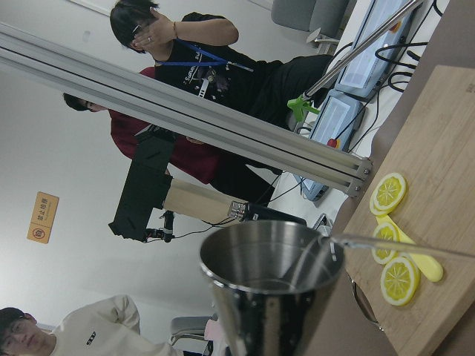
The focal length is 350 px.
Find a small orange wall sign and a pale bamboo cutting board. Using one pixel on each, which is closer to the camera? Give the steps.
Small orange wall sign: at (43, 214), depth ≈ 251.2 cm
Pale bamboo cutting board: at (433, 150), depth ≈ 44.9 cm
Depths: 44.9 < 251.2
Closer to the camera: pale bamboo cutting board
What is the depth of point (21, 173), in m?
2.420
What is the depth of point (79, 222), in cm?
256.8
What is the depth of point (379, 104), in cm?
83.1
